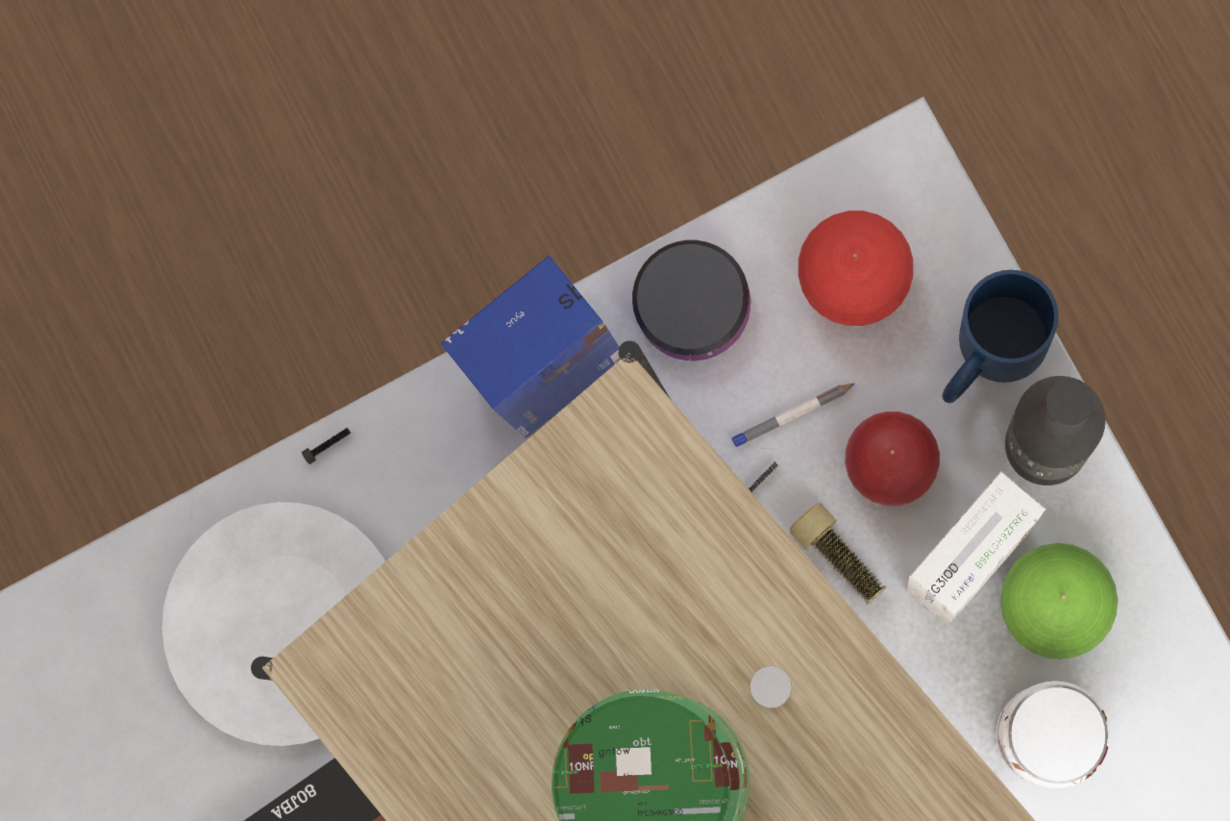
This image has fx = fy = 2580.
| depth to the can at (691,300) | 1.87 m |
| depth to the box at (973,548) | 1.68 m |
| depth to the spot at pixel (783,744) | 1.18 m |
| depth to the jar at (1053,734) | 1.71 m |
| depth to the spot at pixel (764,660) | 1.18 m |
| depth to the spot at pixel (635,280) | 1.88 m |
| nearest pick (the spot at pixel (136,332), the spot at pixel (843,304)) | The spot at pixel (843,304) |
